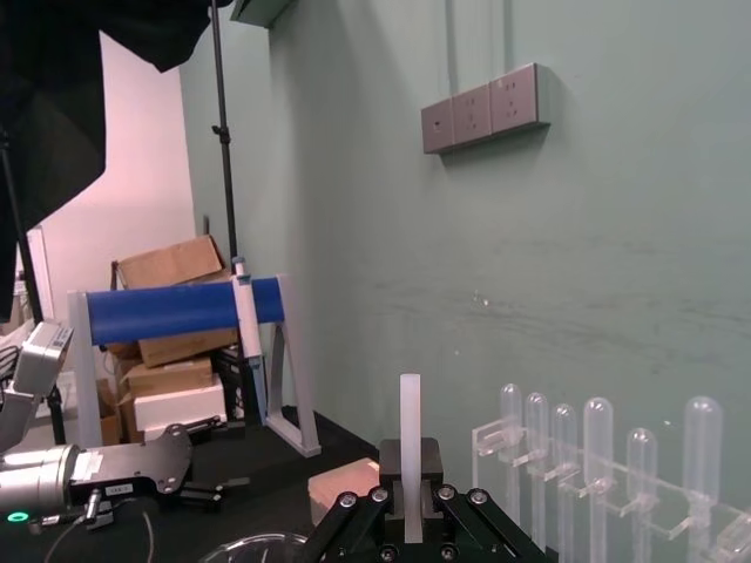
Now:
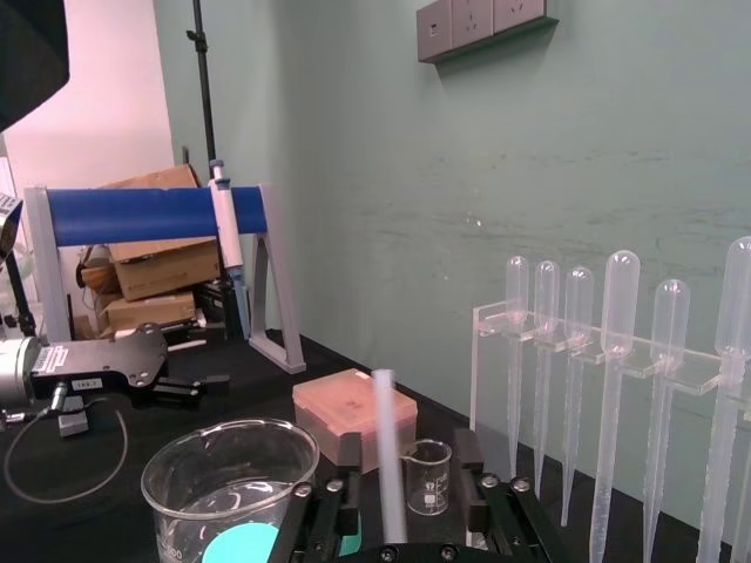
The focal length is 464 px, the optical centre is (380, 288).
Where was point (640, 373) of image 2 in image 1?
[619, 511]
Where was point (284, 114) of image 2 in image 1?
[300, 192]
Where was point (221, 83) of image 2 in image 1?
[241, 161]
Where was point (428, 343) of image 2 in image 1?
[441, 416]
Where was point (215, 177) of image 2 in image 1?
[237, 273]
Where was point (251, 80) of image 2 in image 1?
[269, 159]
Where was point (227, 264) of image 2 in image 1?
[246, 353]
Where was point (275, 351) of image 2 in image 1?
[291, 432]
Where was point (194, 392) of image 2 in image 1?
[217, 497]
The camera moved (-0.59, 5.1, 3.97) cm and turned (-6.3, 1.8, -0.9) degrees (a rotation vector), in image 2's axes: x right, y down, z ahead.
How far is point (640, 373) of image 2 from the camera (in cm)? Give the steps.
In image 1: (619, 511)
Lens distortion: small
Without the rotation = (619, 511) rotated by (6.3, -1.8, 0.9) degrees = (588, 452)
Disparity in y = 452 - 373 = 79 px
Pixels from centre = 452 - 288 = 164 px
Depth = (focal length * move down - pixels from centre * move ahead) / disparity = (464 * 5.1 - 164 * 3.97) / 79 = (2366.4 - 651.08) / 79 = 1715.32 / 79 = 21.7 cm
